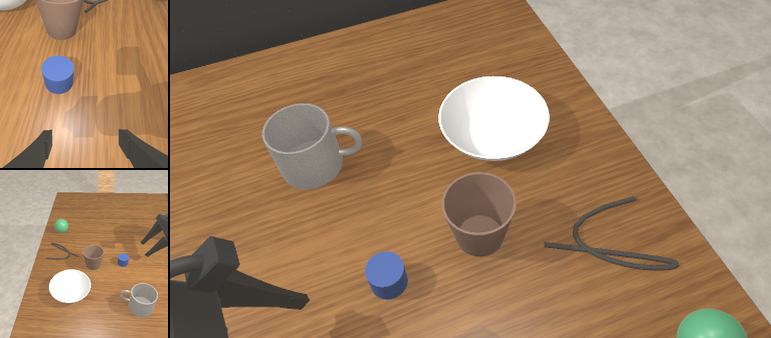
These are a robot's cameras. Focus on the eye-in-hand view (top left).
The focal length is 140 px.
the cylinder at pixel (58, 74) offset left or right of the fingertips = left: 3 centimeters
the cup at pixel (60, 17) alignment move from the gripper axis = left: 3 centimeters; up: 16 centimeters
fingertips to the cylinder at pixel (58, 74) along approach axis = 5 centimeters
end effector to the cup at pixel (60, 17) axial = 10 centimeters
Vertical direction from the gripper axis to the cylinder at pixel (58, 74) in wrist view = up
